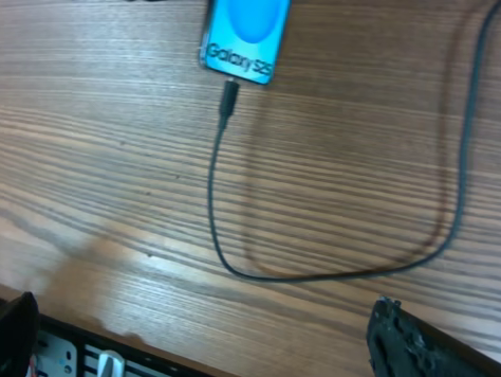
Prompt: how much up/down does the arm need to go, in the gripper's own frame, to face the phone @ column 245, row 21 straight on
Response: 7.9 cm up

Prompt: I need to line up with the phone @ column 245, row 21. How far sideways?
Response: 2.9 cm right

